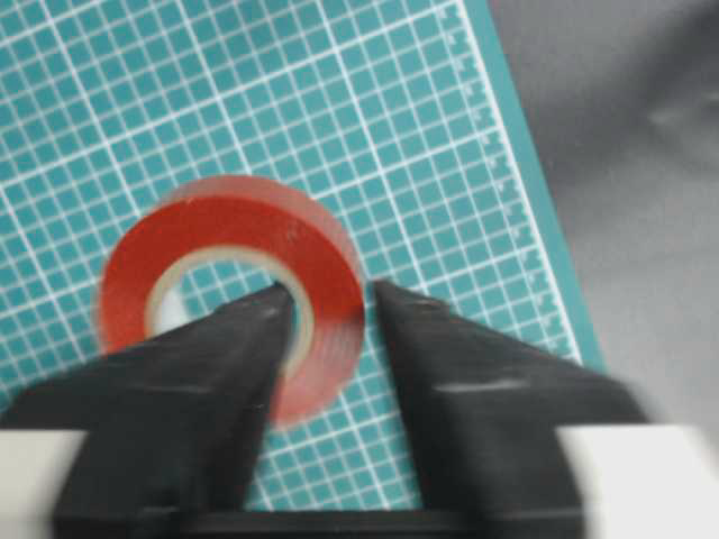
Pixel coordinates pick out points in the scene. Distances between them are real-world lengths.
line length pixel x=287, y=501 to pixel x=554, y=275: 6.1 inches
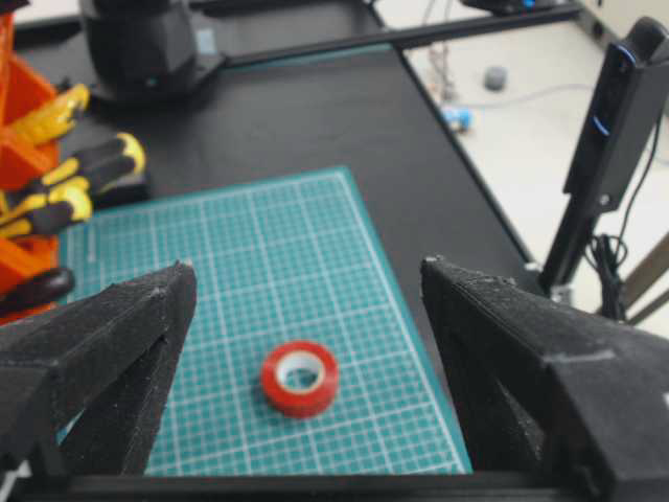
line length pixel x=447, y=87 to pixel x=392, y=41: 52.3 inches
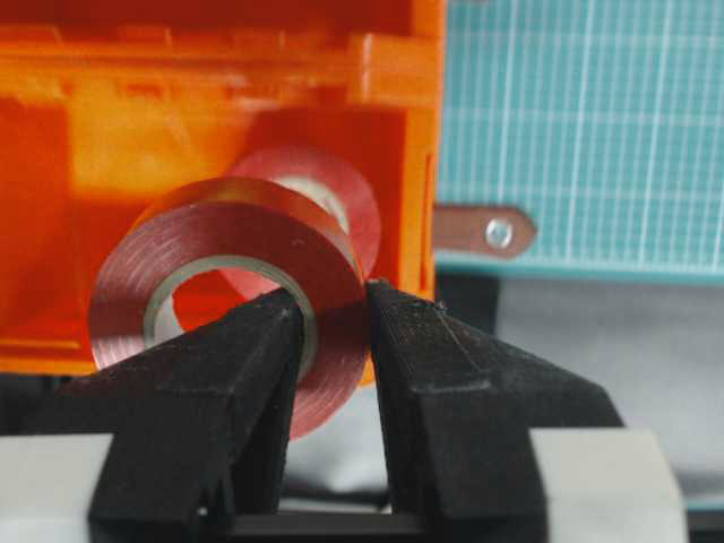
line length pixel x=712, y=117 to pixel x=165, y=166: 14.5 inches
